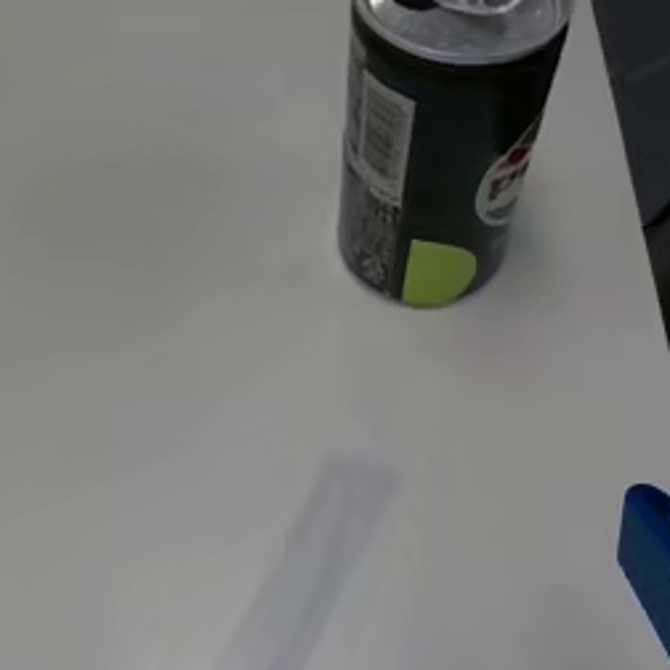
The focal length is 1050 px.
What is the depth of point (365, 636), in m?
0.26
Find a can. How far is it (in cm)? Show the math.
Position in the image: (453, 57)
Edge pixels: (349, 94), (537, 128)
Size in the image = √((537 - 349)² + (128 - 94)²) = 191 px
Actual size ≈ 4.7 cm
Depth = focal length × actual size / size in the image = 1050 × 4.7 / 191 = 25.8 cm
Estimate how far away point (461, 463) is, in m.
0.29
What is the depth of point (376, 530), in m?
0.28
